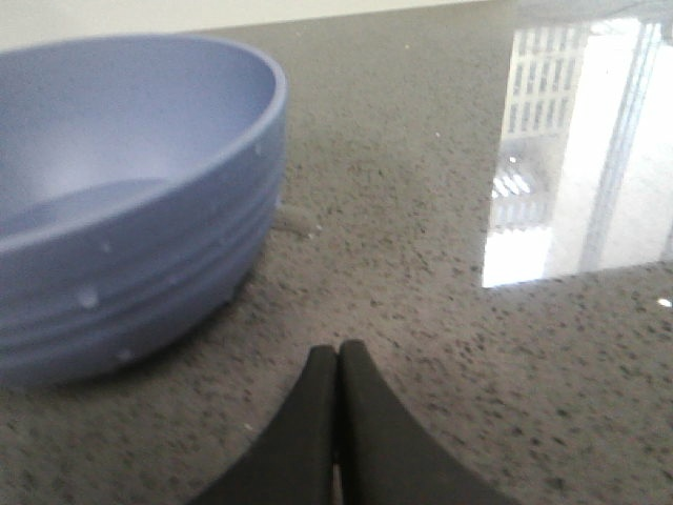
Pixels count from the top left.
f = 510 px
Looking at this photo, what's the depth of the grey counter at (421, 263)?
=> ~199 millimetres
What's the distance from my viewpoint to the bowl at (126, 201)?
=> ~112 millimetres
From where this photo was taken, how far away is the surface at (466, 238)?
=> ~211 millimetres
Does the gap between the lens and the surface at (598, 141) exceed 400 millimetres? (yes/no)
=> No
What's the distance from my viewpoint to the surface at (563, 317)?
=> ~172 millimetres
Give an estimate of the distance between the bowl at (126, 201) and the grey counter at (421, 263).
=> ~118 millimetres
What's the z-distance of the surface at (119, 206) from the camera?
=> ~110 millimetres
